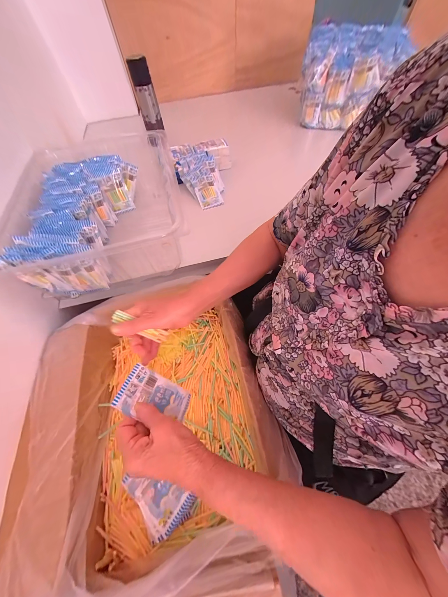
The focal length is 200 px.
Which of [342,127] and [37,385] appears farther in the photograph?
[342,127]

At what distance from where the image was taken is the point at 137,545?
0.982ft

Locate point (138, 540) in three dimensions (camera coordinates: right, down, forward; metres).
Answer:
(-0.131, 0.369, 0.302)

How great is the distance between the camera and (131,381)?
0.284 metres

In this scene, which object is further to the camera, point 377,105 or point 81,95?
point 81,95

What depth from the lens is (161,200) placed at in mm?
601

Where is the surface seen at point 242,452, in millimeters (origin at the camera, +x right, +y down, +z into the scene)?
(32, 274, 352)

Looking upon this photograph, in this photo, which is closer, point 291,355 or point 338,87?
point 291,355

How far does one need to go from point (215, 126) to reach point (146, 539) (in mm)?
1645

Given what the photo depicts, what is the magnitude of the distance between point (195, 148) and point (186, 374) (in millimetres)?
663

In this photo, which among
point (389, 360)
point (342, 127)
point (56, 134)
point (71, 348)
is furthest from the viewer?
point (56, 134)

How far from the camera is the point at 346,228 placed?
197 mm

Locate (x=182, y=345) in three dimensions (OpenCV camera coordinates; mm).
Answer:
(-95, 107, 453)

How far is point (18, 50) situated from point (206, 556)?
53.80 inches

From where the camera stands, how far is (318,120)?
762 millimetres

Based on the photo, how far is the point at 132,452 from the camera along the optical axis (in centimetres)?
22.1

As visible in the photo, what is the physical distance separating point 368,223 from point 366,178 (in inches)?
1.89

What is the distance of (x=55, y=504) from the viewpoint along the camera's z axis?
0.257 metres

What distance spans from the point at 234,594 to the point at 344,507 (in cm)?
15.4

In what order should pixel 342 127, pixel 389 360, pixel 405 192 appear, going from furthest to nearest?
pixel 342 127 > pixel 389 360 > pixel 405 192

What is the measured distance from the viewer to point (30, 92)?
0.807 meters

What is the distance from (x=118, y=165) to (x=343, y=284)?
0.665m

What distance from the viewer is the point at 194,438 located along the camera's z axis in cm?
23.5
